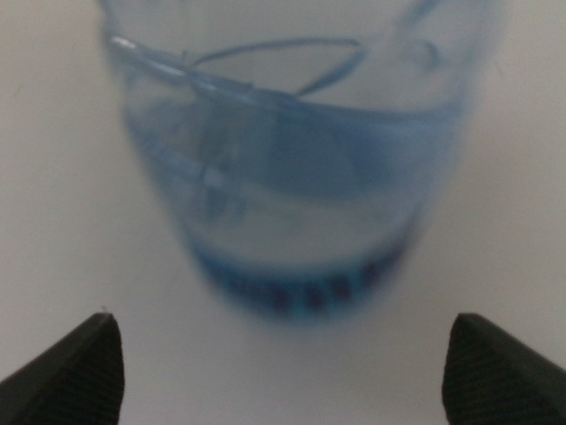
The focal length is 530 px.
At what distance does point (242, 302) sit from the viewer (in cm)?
16.5

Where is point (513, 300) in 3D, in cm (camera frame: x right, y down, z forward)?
(6.9, 2.7, 16.7)

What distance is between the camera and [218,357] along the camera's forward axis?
0.158 m

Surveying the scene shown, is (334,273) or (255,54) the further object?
(255,54)

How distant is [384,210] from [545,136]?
0.065 m

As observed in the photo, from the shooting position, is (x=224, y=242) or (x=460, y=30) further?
(x=460, y=30)

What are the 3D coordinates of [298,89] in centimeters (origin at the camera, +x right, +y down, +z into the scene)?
(0.6, -4.7, 20.3)

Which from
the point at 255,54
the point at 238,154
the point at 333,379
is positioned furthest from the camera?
the point at 255,54

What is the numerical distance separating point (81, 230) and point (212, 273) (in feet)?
0.154

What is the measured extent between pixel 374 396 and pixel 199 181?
0.089m

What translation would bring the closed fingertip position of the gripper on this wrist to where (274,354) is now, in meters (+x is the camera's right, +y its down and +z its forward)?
(-0.002, 0.010, 0.039)

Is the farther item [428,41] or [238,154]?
[428,41]

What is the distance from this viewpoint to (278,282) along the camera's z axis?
0.550 ft

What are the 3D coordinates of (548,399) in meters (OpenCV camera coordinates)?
(0.040, 0.028, 0.084)

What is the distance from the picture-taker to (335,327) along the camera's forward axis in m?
0.162

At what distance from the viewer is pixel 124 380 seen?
11.9 cm

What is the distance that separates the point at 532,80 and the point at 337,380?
13.3 centimetres

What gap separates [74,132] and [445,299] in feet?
0.458

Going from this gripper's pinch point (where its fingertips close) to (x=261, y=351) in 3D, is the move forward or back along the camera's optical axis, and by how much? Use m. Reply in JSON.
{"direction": "forward", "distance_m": 0.040}

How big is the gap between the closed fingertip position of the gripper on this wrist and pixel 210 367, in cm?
4.5

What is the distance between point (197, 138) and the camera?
19.2 centimetres

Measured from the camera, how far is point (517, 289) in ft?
0.552

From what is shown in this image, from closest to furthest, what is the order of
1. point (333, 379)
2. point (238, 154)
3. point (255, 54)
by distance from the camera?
point (333, 379)
point (238, 154)
point (255, 54)

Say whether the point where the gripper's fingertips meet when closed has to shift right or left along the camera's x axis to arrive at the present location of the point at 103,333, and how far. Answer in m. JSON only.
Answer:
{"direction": "left", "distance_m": 0.035}

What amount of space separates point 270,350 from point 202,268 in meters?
0.034

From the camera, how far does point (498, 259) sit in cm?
17.3

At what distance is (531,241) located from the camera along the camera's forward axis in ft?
0.575
